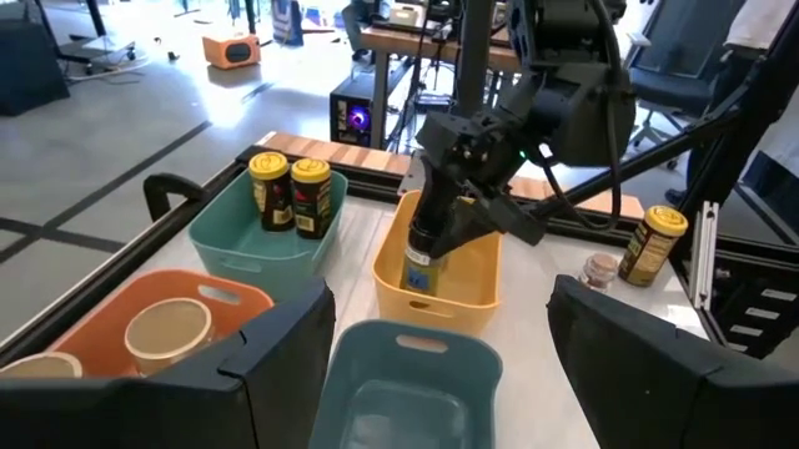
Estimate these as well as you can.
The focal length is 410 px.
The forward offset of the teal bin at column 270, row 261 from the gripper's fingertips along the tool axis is 29.0 centimetres.
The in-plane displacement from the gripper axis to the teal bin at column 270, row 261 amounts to 15.1 centimetres to the left and 12.2 centimetres down.
